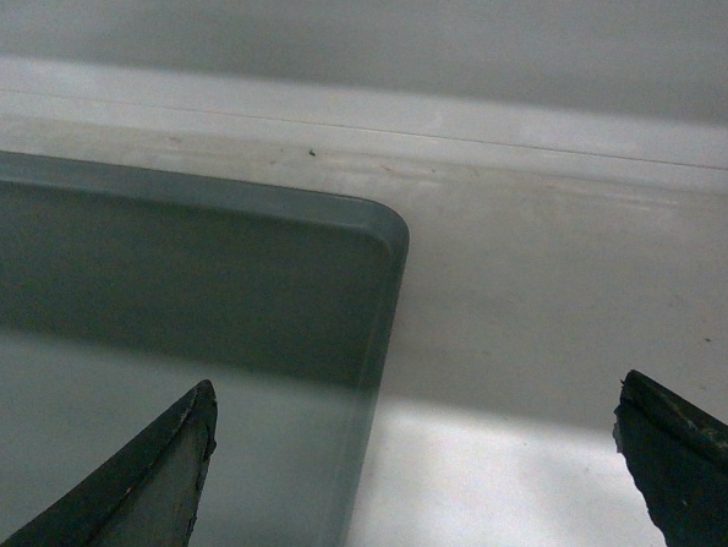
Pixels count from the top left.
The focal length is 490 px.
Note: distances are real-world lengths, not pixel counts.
I'm wondering how far the point at x=133, y=360 is from the point at x=110, y=534. -> 17.7cm
Looking at this photo, what's the depth of the point at x=110, y=534? -> 6.4cm
Could you estimate how far the point at x=355, y=274 is from the camera? -> 26.9cm
